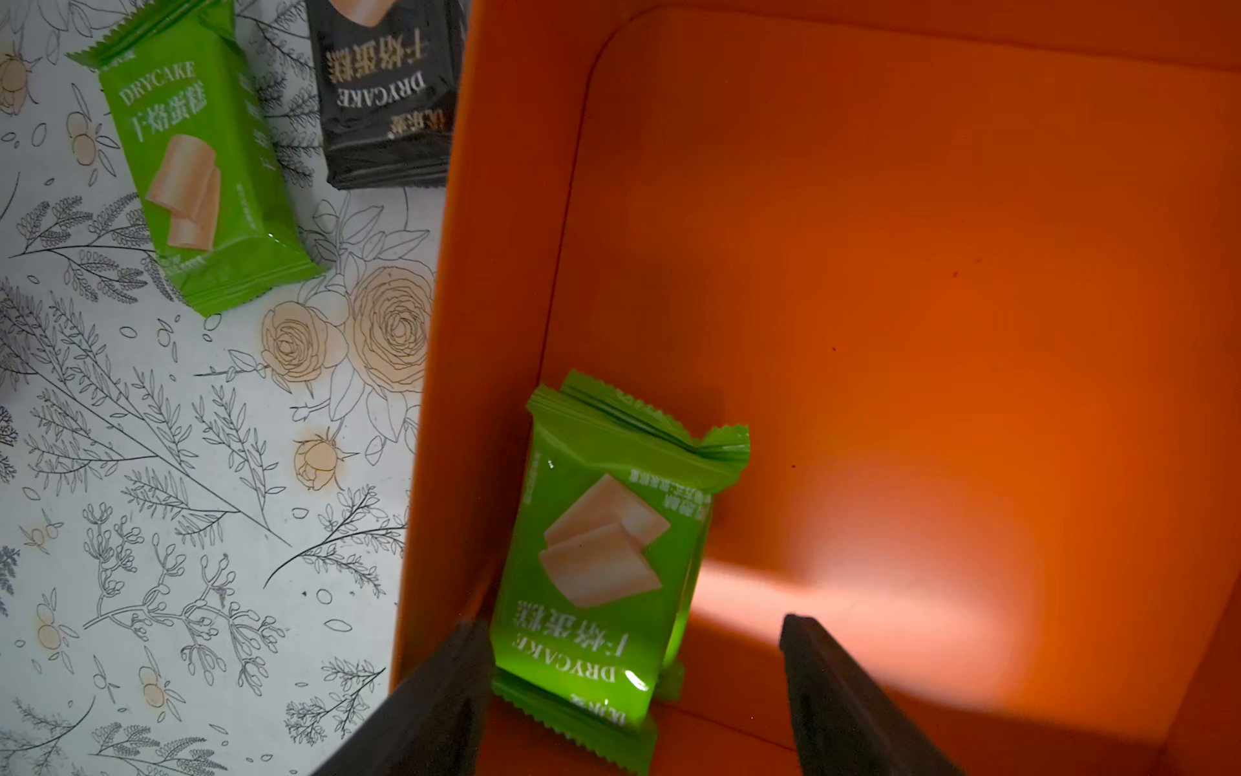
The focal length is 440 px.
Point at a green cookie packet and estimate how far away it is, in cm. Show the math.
Position in the image: (622, 480)
Opposite edges: (511, 543), (690, 597)
Apparent size = √((690 − 511)² + (597 − 543)²) = 187 px
Real size ≈ 4.5 cm
Distance from the camera = focal length × real size ÷ apparent size = 440 × 4.5 ÷ 187 = 10.6 cm
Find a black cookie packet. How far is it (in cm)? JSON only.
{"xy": [390, 46], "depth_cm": 11.8}
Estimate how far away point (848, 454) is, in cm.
12.1
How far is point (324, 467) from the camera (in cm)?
15.5
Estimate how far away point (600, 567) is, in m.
0.104
